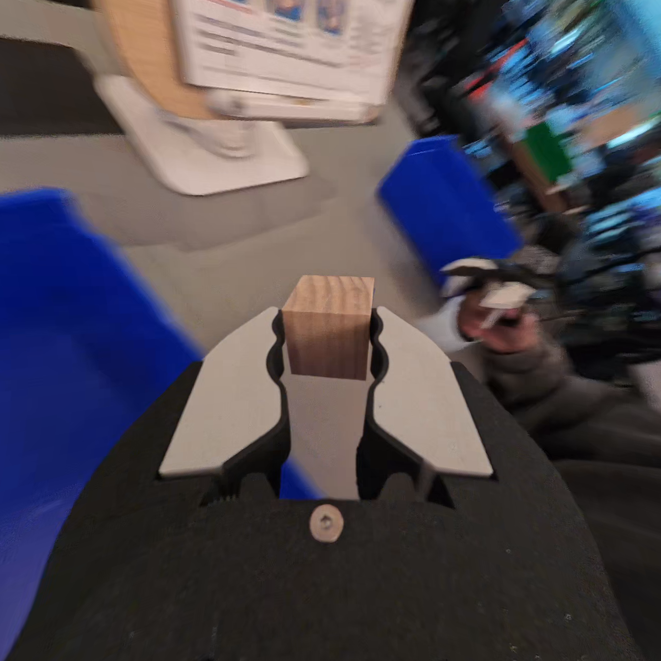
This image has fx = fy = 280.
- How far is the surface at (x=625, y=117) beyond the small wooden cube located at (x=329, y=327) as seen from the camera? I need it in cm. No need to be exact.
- Roughly 169 cm.
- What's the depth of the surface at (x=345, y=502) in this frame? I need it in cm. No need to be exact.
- Roughly 5 cm.
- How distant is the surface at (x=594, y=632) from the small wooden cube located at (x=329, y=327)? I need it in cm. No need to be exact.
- Roughly 10 cm.
